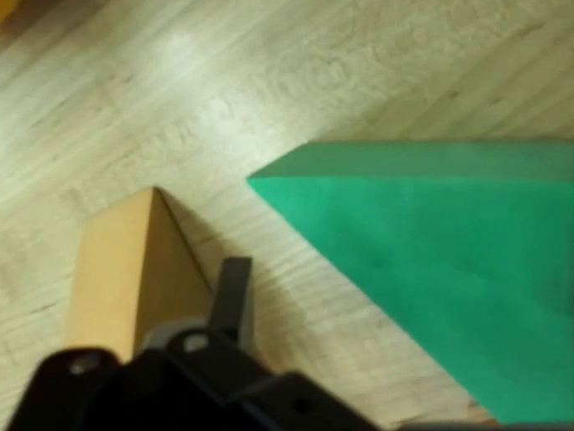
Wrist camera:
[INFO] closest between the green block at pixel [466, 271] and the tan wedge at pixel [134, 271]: The green block
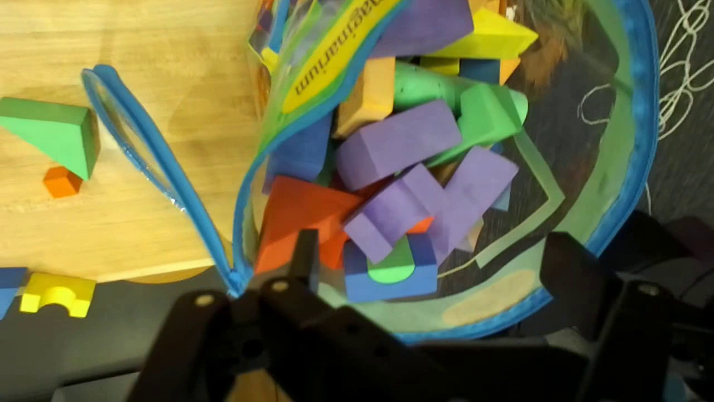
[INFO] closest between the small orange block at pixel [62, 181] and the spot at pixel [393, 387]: The spot at pixel [393, 387]
